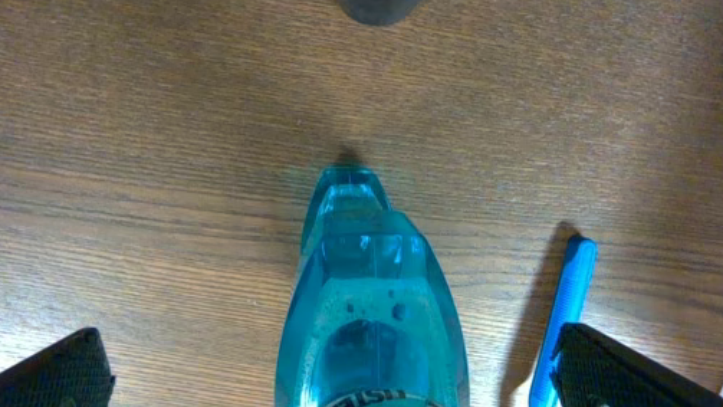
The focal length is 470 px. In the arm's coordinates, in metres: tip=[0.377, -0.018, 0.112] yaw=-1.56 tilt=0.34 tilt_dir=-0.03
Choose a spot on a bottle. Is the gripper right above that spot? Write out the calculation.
Bottle: at (372, 357)
Going straight down, the gripper lands at: (333, 351)
Offset right in the image ≈ 0.007 m
Offset up in the image ≈ 0.006 m
Image right, in the arm's axes = (cos(yaw), sin(yaw)) = (cos(-1.56), sin(-1.56)) = (0.011, -1.000)
Image up, in the arm's axes = (-sin(yaw), cos(yaw)) = (1.000, 0.011)
Move = offset right × image right + offset up × image up = 0.007 × (0.011, -1.000) + 0.006 × (1.000, 0.011) = (0.006, -0.007) m
Target = tip + move = (0.377, -0.018) + (0.006, -0.007) = (0.383, -0.025) m
Length of the move = √(0.006² + (-0.007)²) = 0.009 m
Lined up (within 0.02 m)? 0.009 < 0.02, so yes
